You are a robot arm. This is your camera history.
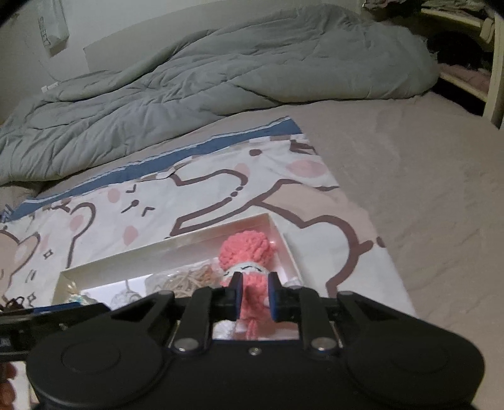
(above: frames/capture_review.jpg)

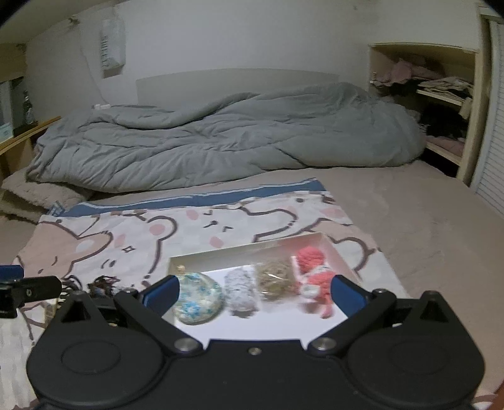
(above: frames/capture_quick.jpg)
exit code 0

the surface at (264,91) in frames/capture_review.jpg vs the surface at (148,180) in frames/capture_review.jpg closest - The surface at (148,180) in frames/capture_review.jpg
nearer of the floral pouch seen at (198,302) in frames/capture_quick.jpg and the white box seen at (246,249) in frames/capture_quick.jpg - The floral pouch
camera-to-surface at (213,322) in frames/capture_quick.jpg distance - 36 cm
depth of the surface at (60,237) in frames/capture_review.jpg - 36 cm
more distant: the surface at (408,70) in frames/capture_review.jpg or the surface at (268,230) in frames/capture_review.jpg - The surface at (408,70) in frames/capture_review.jpg
